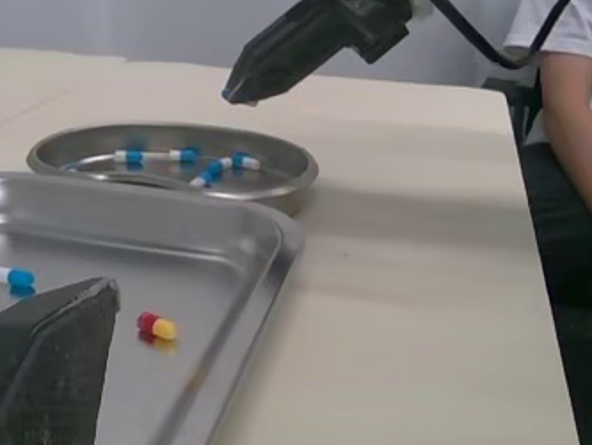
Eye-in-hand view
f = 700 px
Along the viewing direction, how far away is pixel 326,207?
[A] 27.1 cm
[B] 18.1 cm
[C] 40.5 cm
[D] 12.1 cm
[C] 40.5 cm

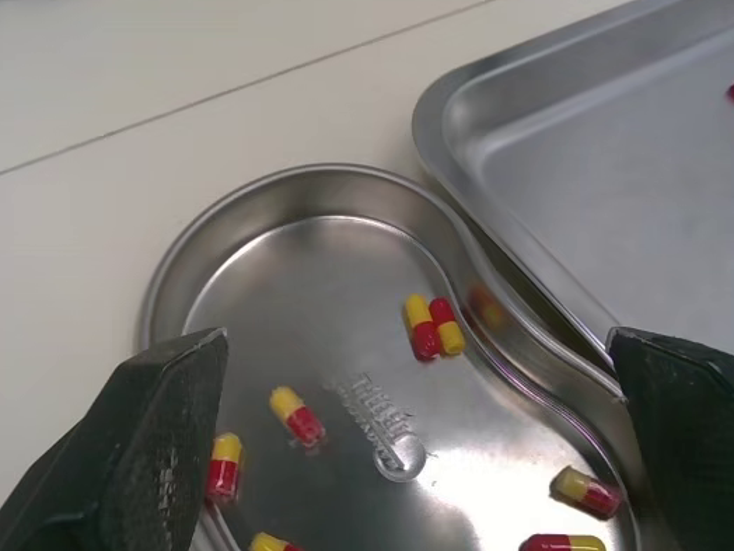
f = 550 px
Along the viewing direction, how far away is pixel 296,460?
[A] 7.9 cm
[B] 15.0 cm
[B] 15.0 cm

